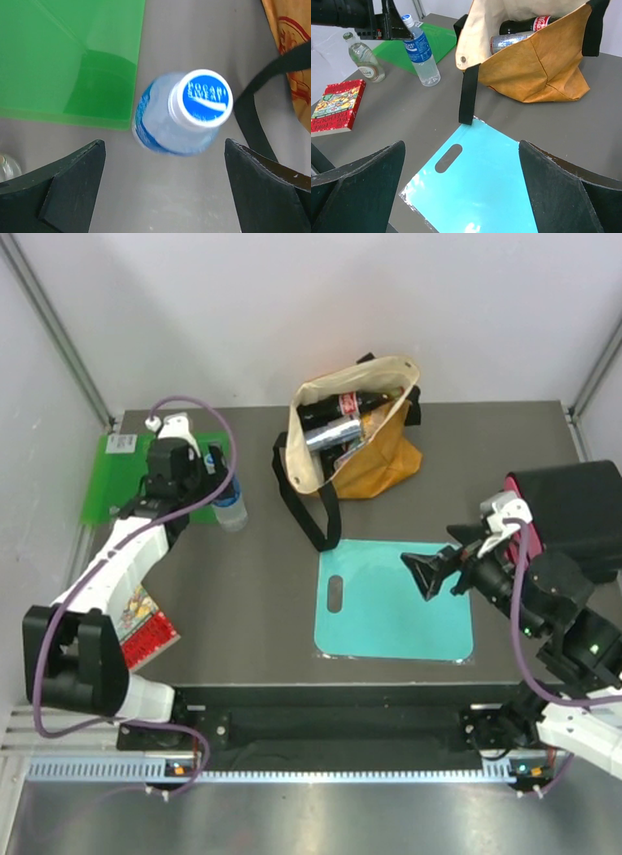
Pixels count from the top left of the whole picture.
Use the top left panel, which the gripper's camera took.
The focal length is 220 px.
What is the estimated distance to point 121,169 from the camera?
0.985ft

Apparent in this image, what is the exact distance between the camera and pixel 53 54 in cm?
30.3

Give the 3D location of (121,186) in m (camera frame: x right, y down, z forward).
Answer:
(-0.046, 0.093, 0.298)

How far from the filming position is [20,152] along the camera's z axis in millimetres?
286

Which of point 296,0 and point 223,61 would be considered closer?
point 296,0

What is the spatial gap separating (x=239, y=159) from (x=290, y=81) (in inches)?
9.91

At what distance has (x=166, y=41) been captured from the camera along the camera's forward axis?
1.078ft

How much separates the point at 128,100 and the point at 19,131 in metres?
0.145

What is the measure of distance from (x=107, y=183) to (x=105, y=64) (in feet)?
0.530

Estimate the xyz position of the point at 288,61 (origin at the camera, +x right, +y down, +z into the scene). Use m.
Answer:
(0.125, -0.051, 0.202)

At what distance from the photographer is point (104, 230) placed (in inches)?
11.37

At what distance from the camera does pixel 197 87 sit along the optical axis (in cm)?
11.0

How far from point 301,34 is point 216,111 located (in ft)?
0.745

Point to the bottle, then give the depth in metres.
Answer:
(177, 119), 0.121 metres

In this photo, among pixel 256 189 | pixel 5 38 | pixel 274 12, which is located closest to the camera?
pixel 256 189

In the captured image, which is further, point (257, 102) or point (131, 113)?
point (257, 102)

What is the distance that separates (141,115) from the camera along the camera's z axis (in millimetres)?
157

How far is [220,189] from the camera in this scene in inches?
12.42
